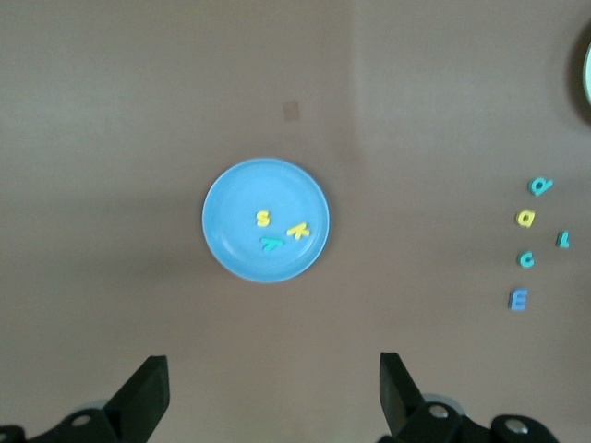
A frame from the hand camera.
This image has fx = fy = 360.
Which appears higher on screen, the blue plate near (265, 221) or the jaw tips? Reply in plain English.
The blue plate near (265, 221) is higher in the image.
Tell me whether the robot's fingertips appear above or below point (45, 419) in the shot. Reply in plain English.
In the shot, the robot's fingertips are above point (45, 419).
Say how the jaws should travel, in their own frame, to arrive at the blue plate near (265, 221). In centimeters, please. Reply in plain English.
From the current fingertip position, the blue plate near (265, 221) is reached by moving 4.3 cm to the left, 3.3 cm up and 41.3 cm forward.
